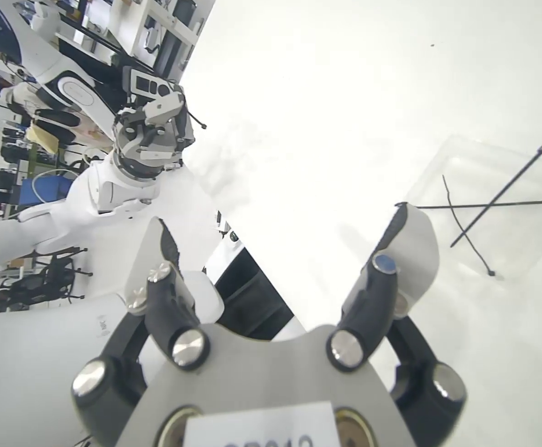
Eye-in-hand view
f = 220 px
3D distance between pixel x=58, y=268 and pixel x=318, y=126: 469 cm.
3D distance between pixel x=337, y=284 and pixel x=330, y=17: 39 cm.
3D distance between pixel x=272, y=179 and pixel x=427, y=146: 21 cm.
pixel x=427, y=146 camera distance: 21 cm.
farther from lens, pixel x=58, y=268 or pixel x=330, y=17: Pixel x=58, y=268.
sensor-to-pixel x=272, y=179 distance: 34 cm.
nearer item, pixel x=318, y=126 vs pixel x=238, y=170: Pixel x=318, y=126.
